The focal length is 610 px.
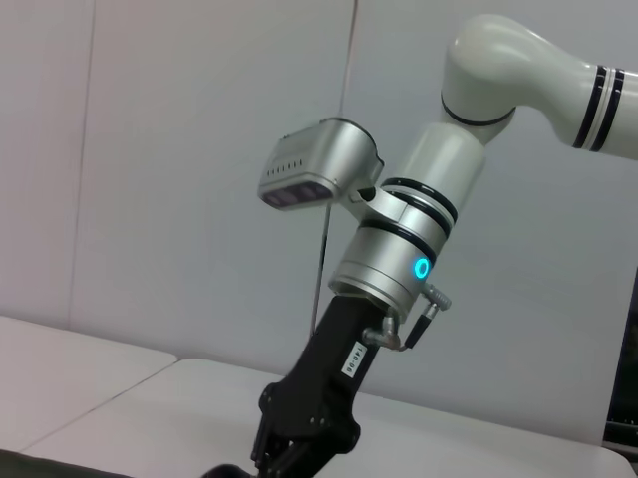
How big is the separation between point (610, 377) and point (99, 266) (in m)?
0.710

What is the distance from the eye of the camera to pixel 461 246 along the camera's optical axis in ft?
2.532

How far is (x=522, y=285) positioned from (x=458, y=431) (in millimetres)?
197

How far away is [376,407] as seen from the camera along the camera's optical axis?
2.517 feet

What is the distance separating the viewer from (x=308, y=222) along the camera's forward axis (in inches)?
32.13

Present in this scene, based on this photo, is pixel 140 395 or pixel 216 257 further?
pixel 216 257

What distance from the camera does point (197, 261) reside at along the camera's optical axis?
0.863m

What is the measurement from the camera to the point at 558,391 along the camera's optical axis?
76.5 cm

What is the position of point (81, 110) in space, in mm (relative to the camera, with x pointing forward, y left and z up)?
(885, 333, 192)

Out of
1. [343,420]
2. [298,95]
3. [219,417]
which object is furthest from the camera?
[298,95]

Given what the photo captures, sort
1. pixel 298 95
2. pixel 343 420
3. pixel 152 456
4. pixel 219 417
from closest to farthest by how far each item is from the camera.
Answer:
pixel 343 420
pixel 152 456
pixel 219 417
pixel 298 95

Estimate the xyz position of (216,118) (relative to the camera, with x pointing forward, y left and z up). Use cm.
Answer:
(83.4, 13.1, 17.1)

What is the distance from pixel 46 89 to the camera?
2.934ft

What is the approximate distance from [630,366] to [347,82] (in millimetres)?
1815

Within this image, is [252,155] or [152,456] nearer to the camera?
[152,456]

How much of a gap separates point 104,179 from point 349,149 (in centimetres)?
56.3

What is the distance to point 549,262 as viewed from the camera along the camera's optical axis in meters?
0.754

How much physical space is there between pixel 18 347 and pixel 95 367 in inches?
4.86

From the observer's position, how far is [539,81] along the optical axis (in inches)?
16.91

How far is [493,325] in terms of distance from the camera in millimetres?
774

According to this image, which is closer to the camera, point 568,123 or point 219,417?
point 568,123

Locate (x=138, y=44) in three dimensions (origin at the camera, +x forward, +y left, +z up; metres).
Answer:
(0.854, 0.243, 0.277)

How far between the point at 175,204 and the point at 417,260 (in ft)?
1.669
